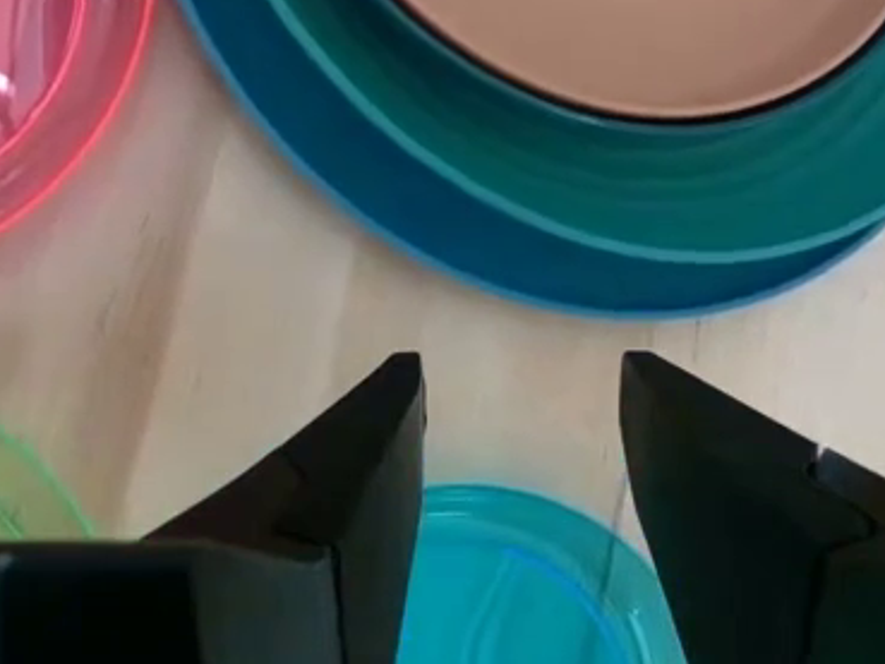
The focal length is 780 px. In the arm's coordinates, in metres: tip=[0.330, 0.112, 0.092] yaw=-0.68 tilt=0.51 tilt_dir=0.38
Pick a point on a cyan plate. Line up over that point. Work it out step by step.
Cyan plate: pixel (502, 578)
Where the gripper would land: (398, 344)
Gap right in the image ≈ 0.030 m
Gap up in the image ≈ -0.064 m
Image right, in the arm's axes = (cos(yaw), sin(yaw)) = (cos(-0.68), sin(-0.68)) = (0.778, -0.629)
Image up, in the arm's axes = (-sin(yaw), cos(yaw)) = (0.629, 0.778)
Move = gap right × image right + gap up × image up = 0.030 × (0.778, -0.629) + (-0.064) × (0.629, 0.778) = (-0.017, -0.069) m
Target = tip + move = (0.330, 0.112) + (-0.017, -0.069) = (0.313, 0.043) m
Length of the move = √((-0.017)² + (-0.069)²) = 0.071 m
Lined up before the move (within 0.02 m)? 0.071 ≥ 0.02, so no
